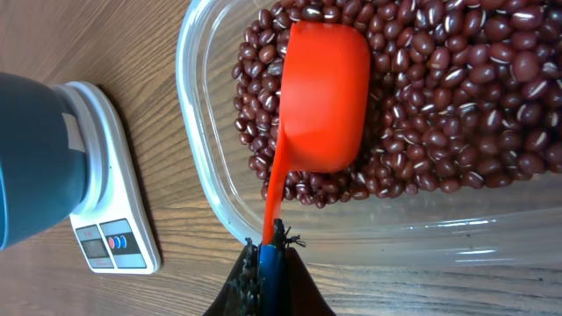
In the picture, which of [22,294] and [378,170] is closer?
[378,170]

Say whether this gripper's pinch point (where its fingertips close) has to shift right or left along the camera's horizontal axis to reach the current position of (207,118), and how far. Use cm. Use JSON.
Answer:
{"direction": "left", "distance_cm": 3.2}

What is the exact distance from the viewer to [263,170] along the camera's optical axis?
14.0 centimetres

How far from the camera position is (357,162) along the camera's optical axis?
12.3cm

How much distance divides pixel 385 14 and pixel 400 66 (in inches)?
0.78

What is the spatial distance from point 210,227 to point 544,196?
8.47 inches

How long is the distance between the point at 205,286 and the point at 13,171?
176 millimetres

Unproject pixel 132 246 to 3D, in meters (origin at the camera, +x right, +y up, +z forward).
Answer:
(-0.149, -0.091, 0.289)

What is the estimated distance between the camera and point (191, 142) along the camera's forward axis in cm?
12.6

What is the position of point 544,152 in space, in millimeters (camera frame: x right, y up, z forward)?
(81, 1, 86)

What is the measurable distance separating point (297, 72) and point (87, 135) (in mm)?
248

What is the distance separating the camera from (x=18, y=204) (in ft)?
0.722

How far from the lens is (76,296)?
45.0 cm

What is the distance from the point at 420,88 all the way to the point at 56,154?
0.901 ft

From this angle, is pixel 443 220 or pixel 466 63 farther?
pixel 443 220

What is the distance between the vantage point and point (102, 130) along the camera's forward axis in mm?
276

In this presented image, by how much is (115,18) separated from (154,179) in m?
0.167

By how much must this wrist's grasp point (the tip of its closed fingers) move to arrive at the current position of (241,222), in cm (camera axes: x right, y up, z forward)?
(-1.5, 0.7, 2.6)

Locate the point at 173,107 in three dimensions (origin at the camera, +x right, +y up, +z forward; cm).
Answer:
(-9.2, 4.3, 24.9)

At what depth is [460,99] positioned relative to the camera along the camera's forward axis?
96 mm

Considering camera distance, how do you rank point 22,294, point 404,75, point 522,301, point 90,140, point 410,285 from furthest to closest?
point 22,294, point 90,140, point 410,285, point 522,301, point 404,75

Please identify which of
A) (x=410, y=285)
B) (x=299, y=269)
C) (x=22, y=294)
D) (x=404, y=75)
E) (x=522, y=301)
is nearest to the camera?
(x=299, y=269)

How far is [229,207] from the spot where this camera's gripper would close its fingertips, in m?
0.038

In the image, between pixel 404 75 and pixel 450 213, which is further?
pixel 450 213

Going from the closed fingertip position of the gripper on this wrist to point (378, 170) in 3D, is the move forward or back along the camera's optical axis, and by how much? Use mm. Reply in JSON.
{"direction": "forward", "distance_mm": 24}

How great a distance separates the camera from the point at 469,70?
0.093m

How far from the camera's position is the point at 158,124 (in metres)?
0.265
